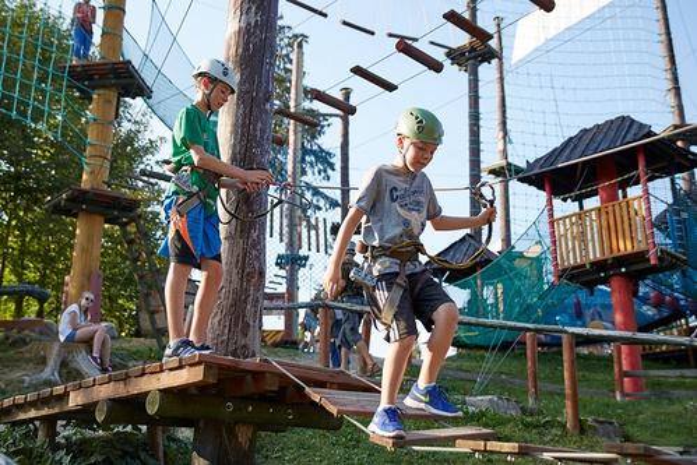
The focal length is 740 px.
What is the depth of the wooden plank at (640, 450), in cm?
329.4
